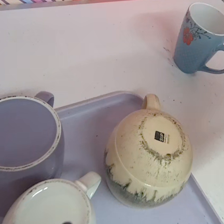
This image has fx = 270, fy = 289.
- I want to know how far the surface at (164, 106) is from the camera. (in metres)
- Approximately 0.431 m.
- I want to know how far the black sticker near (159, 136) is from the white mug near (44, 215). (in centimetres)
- Approximately 13.0 cm.
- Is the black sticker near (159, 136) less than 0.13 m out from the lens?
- No.
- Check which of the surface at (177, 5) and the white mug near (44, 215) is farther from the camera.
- The surface at (177, 5).
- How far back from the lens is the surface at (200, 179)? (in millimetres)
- Approximately 370 mm.
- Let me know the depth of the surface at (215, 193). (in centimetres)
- Approximately 36.1 cm.
